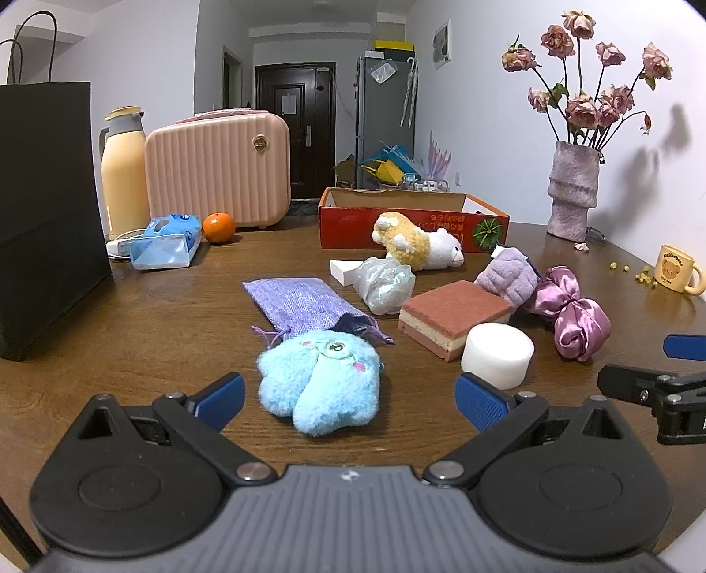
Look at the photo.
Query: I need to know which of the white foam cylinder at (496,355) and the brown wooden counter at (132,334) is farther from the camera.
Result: brown wooden counter
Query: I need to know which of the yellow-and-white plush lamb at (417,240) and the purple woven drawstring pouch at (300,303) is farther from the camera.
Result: yellow-and-white plush lamb
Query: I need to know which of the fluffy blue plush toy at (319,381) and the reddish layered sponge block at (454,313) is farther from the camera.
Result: reddish layered sponge block
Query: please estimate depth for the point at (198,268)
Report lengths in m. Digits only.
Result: 0.465
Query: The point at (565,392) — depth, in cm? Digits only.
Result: 23.3
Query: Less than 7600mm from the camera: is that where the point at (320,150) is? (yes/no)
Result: Yes
